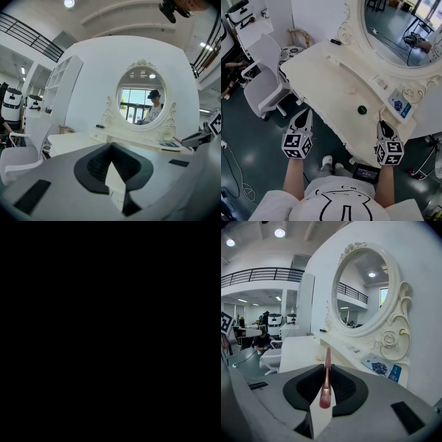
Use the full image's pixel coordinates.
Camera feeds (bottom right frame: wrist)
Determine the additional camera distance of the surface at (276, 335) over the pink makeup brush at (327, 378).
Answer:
about 1.87m
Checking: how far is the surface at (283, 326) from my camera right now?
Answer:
about 1.29m
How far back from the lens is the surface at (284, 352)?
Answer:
about 0.36m
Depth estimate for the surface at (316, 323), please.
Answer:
about 0.99m
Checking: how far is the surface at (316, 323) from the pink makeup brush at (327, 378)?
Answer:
about 0.94m
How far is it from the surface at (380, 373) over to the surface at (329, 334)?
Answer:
about 0.50m
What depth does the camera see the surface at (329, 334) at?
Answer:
about 0.61m
